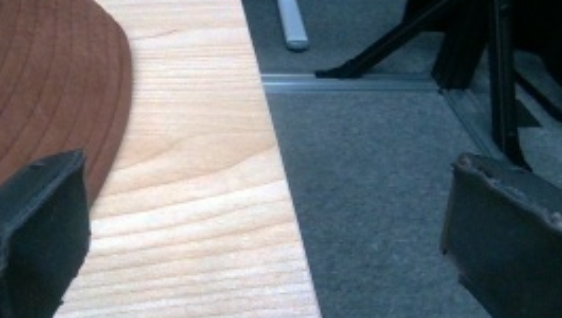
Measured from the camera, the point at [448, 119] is 126.9 cm away.
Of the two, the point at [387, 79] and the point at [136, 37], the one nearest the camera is the point at [136, 37].
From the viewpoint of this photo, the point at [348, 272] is 87.5 cm away.
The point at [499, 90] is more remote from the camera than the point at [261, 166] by 98.7 cm.
